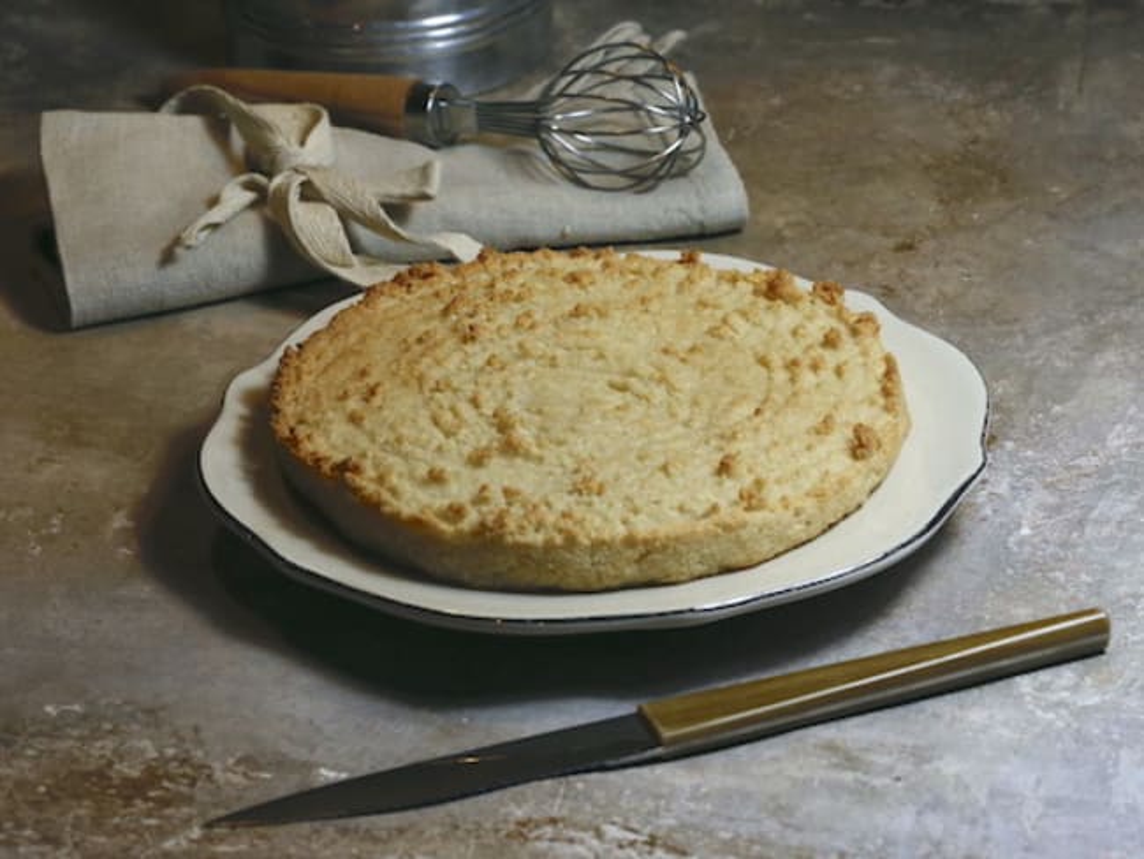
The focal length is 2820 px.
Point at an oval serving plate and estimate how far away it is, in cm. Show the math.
Location: (669, 604)
Endpoints: (242, 535), (975, 477)
Apparent span = √((975 - 242)² + (535 - 477)²) = 735 px
Physical span ≈ 25.3 cm
Depth = focal length · physical span / apparent span = 2820 · 25.3 / 735 = 97.1 cm
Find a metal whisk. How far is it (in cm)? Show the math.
Location: (565, 117)
Endpoints: (175, 85), (703, 132)
Apparent span = √((703 - 175)² + (132 - 85)²) = 530 px
Physical span ≈ 24.8 cm
Depth = focal length · physical span / apparent span = 2820 · 24.8 / 530 = 132.0 cm
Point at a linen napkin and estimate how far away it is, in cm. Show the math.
Location: (342, 178)
Endpoints: (51, 210), (743, 199)
Apparent span = √((743 - 51)² + (210 - 199)²) = 692 px
Physical span ≈ 30.4 cm
Depth = focal length · physical span / apparent span = 2820 · 30.4 / 692 = 123.9 cm
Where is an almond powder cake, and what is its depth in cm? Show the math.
Location: (588, 419)
Endpoints: (271, 425), (905, 409)
Apparent span = √((905 - 271)² + (425 - 409)²) = 634 px
Physical span ≈ 22.2 cm
Depth = focal length · physical span / apparent span = 2820 · 22.2 / 634 = 98.7 cm
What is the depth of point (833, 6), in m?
1.60
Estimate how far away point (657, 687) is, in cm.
95.4
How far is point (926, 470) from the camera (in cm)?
99.7
